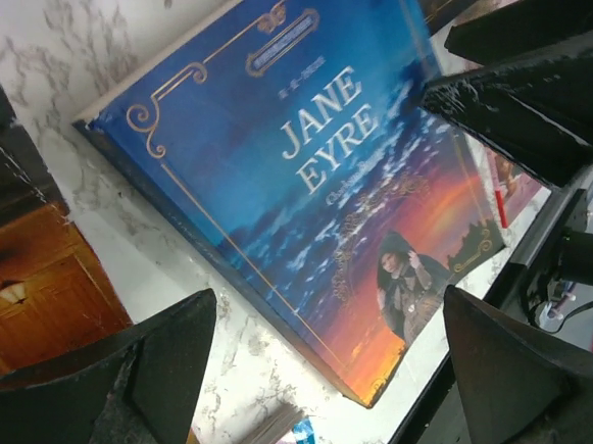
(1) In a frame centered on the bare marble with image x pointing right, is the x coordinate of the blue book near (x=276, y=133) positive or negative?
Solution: positive
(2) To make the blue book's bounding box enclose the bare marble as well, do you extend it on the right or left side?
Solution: left
